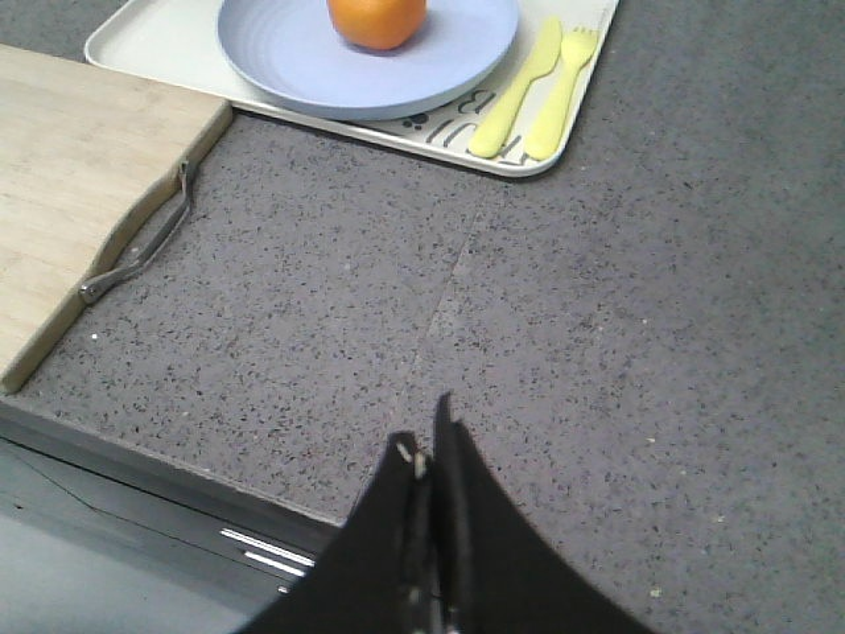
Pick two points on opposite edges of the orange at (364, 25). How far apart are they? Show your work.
True size ≈ 6.5 cm
Edge pixels: (333, 25), (421, 25)
Size in the image = 421 - 333 = 88 px
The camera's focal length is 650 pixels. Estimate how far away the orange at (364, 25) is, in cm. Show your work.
Depth = focal length · true size / size in the image = 650 · 6.5 / 88 = 48.0 cm
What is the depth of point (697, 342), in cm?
35.9
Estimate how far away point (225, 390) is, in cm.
35.0
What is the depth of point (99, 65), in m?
0.496
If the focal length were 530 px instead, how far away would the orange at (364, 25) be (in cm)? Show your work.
Depth = focal length · true size / size in the image = 530 · 6.5 / 88 = 39.1 cm
